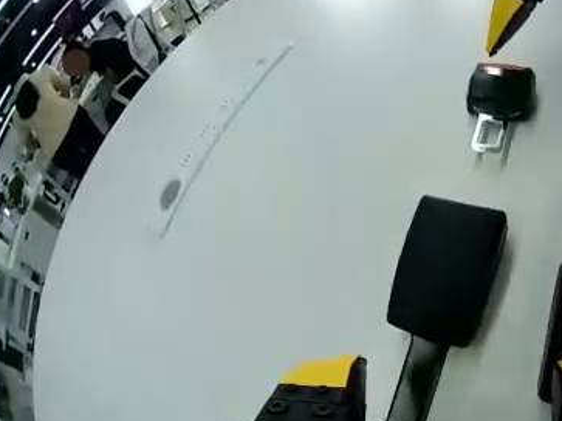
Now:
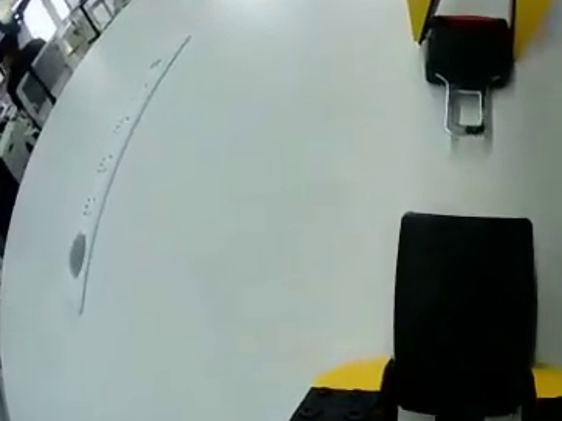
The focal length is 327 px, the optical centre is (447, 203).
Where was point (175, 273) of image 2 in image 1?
[256, 212]
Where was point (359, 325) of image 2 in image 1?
[378, 268]
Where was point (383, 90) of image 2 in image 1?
[438, 111]
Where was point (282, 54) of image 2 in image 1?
[369, 71]
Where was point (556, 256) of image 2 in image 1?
[534, 251]
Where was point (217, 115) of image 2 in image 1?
[312, 108]
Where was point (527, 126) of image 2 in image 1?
[539, 152]
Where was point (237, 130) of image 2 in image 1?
[326, 122]
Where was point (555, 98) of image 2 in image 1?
out of view
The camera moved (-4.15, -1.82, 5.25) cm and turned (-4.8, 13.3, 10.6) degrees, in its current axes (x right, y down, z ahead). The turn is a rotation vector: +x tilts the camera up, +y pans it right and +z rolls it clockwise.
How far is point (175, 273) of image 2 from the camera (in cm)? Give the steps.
In image 1: (256, 212)
Lens distortion: too large to triangulate
Depth by eye ≈ 14.0 cm
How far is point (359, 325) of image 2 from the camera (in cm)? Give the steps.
In image 1: (378, 268)
Lens distortion: too large to triangulate
Depth by eye ≈ 13.4 cm
